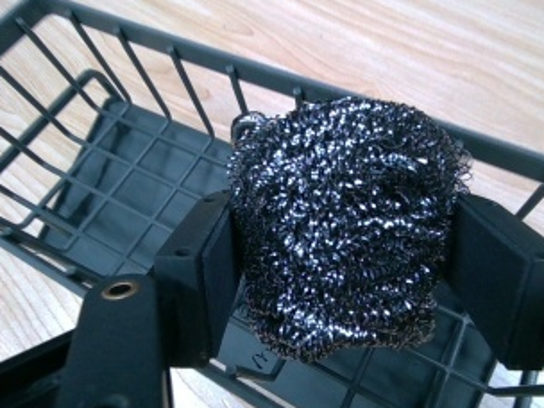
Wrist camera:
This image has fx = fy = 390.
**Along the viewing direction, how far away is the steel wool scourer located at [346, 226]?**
~3.0 inches.

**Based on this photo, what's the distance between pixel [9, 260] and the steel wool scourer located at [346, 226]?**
~9.2 inches.

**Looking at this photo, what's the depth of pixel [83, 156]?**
~8.2 inches.

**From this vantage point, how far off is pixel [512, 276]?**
~2.6 inches.

